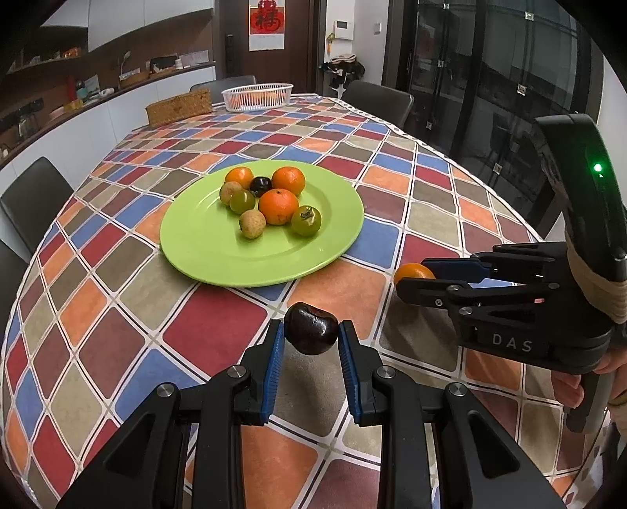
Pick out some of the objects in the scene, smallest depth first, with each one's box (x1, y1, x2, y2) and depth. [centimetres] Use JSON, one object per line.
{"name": "green tomato", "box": [291, 206, 322, 236], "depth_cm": 21.4}
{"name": "green plate", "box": [160, 160, 364, 287], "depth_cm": 22.4}
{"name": "green tomato", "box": [229, 190, 256, 215], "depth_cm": 23.9}
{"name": "black chair", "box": [341, 81, 414, 129], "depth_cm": 56.7}
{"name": "brown wicker basket", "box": [145, 89, 212, 128], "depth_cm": 62.8}
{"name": "white plastic basket", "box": [222, 83, 294, 112], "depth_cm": 65.3}
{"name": "black chair", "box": [190, 75, 257, 103], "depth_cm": 89.1}

